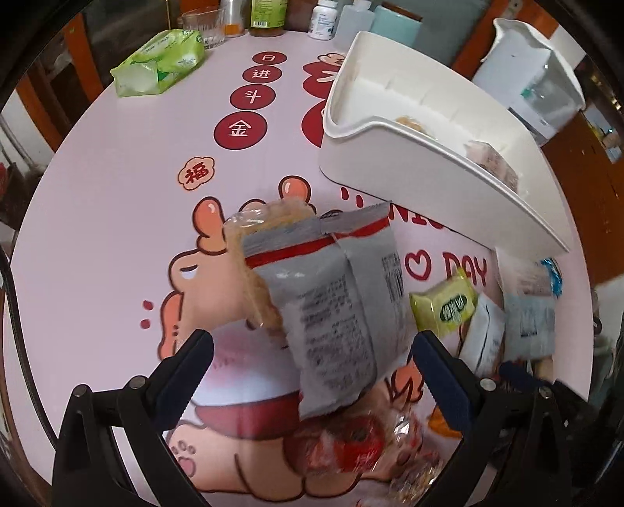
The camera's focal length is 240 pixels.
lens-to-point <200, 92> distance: 22.2 centimetres
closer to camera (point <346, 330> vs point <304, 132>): point <346, 330>
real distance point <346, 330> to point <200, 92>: 31.3 centimetres
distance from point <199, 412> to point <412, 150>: 23.0 centimetres
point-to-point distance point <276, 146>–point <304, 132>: 3.6 centimetres
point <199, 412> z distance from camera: 13.0 centimetres
